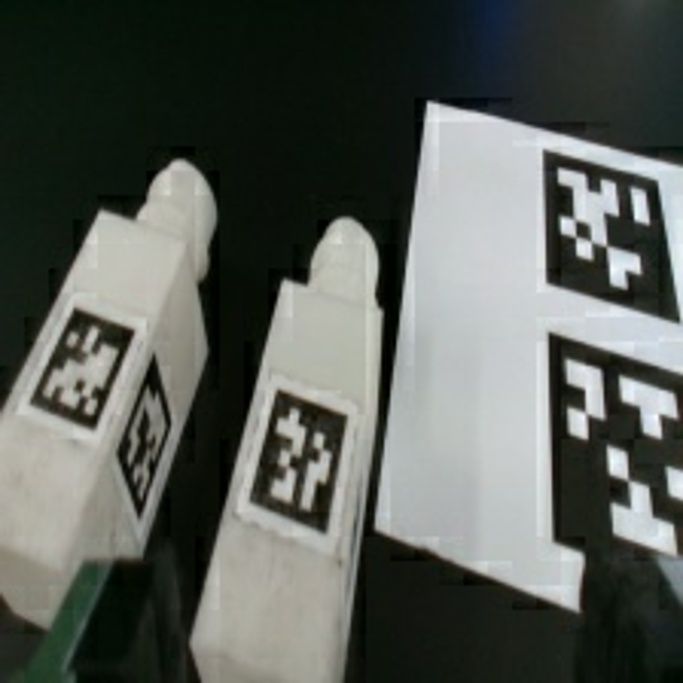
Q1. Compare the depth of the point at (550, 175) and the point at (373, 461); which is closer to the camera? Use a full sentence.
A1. Between the point at (550, 175) and the point at (373, 461), the lens is nearest to the point at (373, 461).

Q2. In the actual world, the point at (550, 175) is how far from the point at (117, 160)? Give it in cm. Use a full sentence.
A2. The Euclidean distance from the point at (550, 175) to the point at (117, 160) measures 18.8 centimetres.

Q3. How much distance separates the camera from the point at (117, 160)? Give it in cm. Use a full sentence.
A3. Measured from the camera, the point at (117, 160) is 21.0 centimetres away.

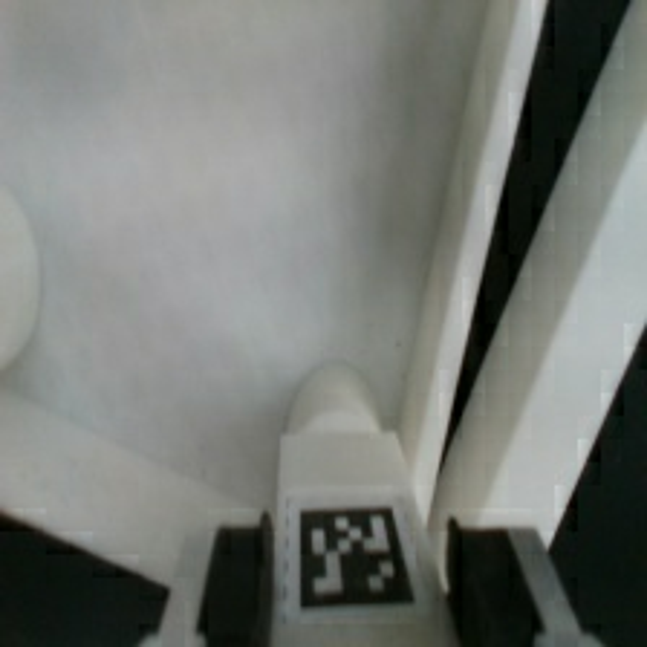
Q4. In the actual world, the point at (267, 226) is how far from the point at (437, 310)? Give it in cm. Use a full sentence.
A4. The Euclidean distance from the point at (267, 226) to the point at (437, 310) measures 5.4 centimetres.

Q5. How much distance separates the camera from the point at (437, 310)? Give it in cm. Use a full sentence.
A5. Measured from the camera, the point at (437, 310) is 13.3 centimetres away.

